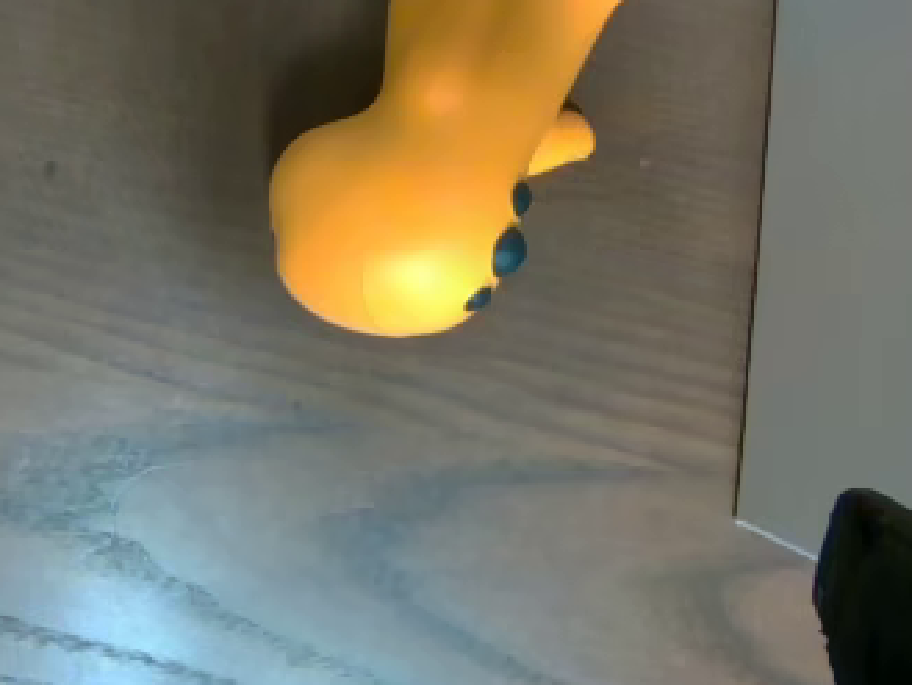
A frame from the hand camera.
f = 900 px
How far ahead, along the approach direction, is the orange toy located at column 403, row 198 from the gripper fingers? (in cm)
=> 13.2 centimetres
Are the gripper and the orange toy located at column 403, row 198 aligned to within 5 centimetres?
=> yes
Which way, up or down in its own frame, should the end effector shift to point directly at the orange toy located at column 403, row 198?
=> down
